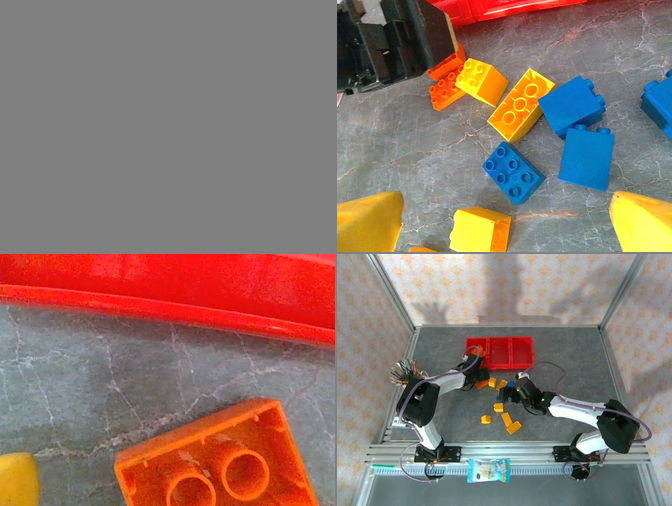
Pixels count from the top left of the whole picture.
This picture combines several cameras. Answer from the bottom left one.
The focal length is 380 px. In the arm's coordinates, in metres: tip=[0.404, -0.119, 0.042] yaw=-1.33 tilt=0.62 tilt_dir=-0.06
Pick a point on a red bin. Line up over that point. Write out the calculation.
Red bin: at (173, 281)
Going straight down, the gripper lands at: (185, 463)
Gap right in the image ≈ -0.005 m
Gap up in the image ≈ 0.046 m
Image right, in the arm's axes = (cos(yaw), sin(yaw)) = (cos(-1.33), sin(-1.33)) = (0.238, -0.971)
Image up, in the arm's axes = (-sin(yaw), cos(yaw)) = (0.971, 0.238)
Move = gap right * image right + gap up * image up = -0.005 * (0.238, -0.971) + 0.046 * (0.971, 0.238) = (0.043, 0.016) m
Goal = tip + move = (0.404, -0.119) + (0.043, 0.016) = (0.447, -0.103) m
Length of the move = sqrt(0.043^2 + 0.016^2) = 0.046 m
Lined up to begin with (within 0.02 m)? 0.046 >= 0.02, so no
